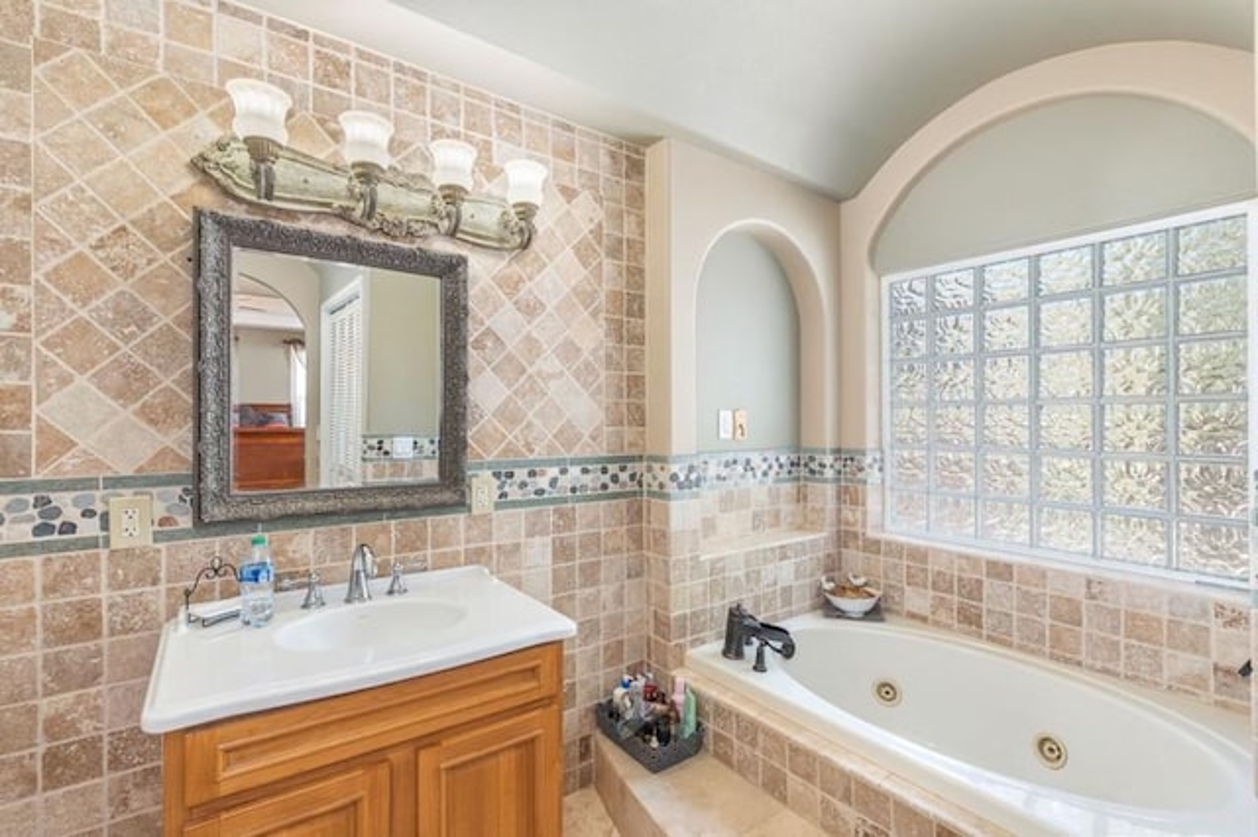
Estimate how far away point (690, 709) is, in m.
2.02
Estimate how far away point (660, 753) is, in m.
1.97
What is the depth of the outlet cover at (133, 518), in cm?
137.8
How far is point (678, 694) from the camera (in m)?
2.07
